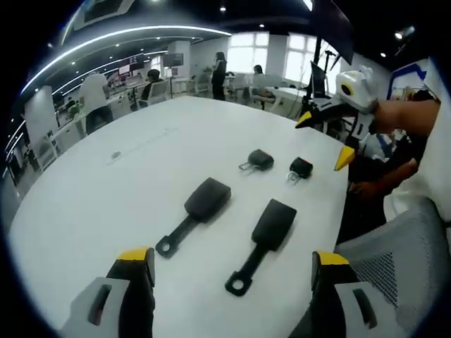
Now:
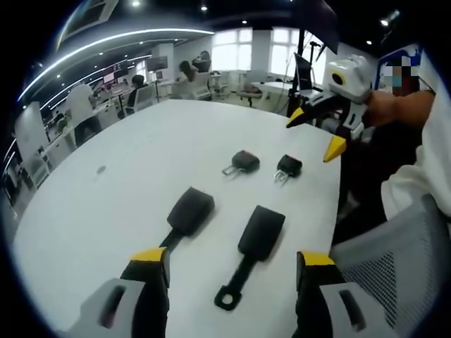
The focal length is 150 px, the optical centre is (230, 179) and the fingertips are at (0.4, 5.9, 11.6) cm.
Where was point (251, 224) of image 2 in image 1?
[265, 216]
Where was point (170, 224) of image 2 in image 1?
[186, 210]
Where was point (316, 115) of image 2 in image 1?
[323, 119]
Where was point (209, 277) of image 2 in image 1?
[222, 262]
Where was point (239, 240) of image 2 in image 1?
[253, 230]
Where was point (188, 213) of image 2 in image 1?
[206, 200]
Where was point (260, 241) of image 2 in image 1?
[272, 232]
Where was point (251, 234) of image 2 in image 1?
[265, 225]
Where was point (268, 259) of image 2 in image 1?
[280, 249]
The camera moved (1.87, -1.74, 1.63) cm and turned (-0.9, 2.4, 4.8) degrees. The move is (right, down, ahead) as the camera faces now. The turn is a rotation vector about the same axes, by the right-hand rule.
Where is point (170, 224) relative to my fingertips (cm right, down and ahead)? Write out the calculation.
Match in image 1: (186, 210)
Lens distortion: too large to triangulate
Estimated depth ~ 20.4 cm
Right of the camera ~ -9.1 cm
Down from the camera ~ 6.7 cm
Offset = (right, down, depth) - fingertips = (-9.1, 6.7, 20.4) - (0.4, 5.9, 11.6) = (-9.5, 0.8, 8.8) cm
Would the fingertips close on that exact spot? no
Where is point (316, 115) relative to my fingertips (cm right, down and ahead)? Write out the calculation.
Match in image 1: (323, 119)
Lens distortion: too large to triangulate
Estimated depth ~ 22.9 cm
Right of the camera ~ 16.0 cm
Down from the camera ~ -12.1 cm
Offset = (right, down, depth) - fingertips = (16.0, -12.1, 22.9) - (0.4, 5.9, 11.6) = (15.6, -18.0, 11.3) cm
Would the fingertips close on that exact spot? no
